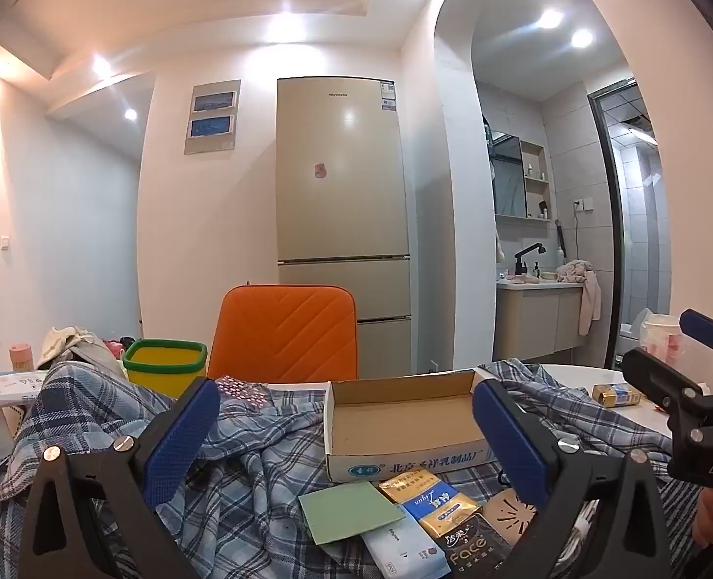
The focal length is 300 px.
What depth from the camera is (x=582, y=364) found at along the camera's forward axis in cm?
163.4

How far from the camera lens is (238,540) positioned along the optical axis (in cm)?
17.3

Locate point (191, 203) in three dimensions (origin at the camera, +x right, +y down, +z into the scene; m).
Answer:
(-0.927, -0.490, 1.470)

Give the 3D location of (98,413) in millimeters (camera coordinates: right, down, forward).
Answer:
(-177, 86, 136)

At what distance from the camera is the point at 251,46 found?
1420 millimetres

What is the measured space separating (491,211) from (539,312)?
608 millimetres

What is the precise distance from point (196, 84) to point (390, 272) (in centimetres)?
170.8

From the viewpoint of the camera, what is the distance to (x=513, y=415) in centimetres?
7.9

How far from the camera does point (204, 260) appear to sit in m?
1.511

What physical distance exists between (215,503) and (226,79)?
6.787 ft

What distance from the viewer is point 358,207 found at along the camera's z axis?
3.739ft

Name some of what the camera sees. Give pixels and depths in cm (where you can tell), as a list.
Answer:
- yellow bin (166,364)
- orange chair (286,332): 62.7 cm
- blue plaid shirt (257,455): 27.8 cm

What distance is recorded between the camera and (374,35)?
4.742 ft

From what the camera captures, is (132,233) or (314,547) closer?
(314,547)

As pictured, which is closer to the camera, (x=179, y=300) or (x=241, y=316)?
(x=241, y=316)

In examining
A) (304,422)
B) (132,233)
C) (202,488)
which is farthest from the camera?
(132,233)

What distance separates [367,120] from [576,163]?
5.412 feet

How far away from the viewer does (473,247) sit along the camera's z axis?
1.321 meters
